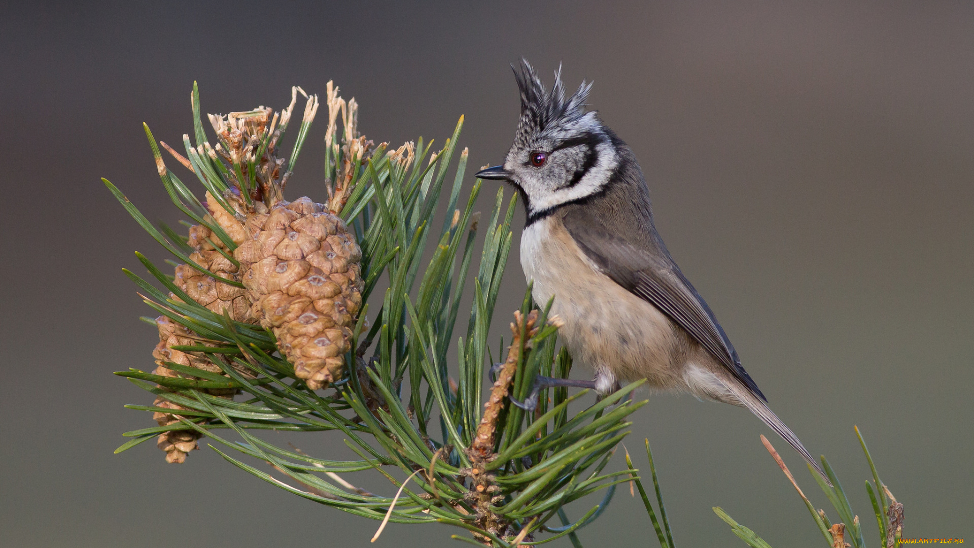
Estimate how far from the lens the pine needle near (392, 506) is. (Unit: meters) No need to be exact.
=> 0.20 metres.
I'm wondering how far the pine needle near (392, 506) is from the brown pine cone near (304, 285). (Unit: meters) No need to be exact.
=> 0.05 metres.
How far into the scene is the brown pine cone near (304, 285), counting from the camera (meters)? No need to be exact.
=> 0.20 metres.
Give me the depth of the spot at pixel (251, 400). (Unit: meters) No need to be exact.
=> 0.22 metres.
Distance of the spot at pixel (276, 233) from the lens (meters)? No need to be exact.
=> 0.20 metres.
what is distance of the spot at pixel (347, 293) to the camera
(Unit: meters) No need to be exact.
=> 0.20 metres.
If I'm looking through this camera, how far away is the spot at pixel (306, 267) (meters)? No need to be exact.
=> 0.20 metres.
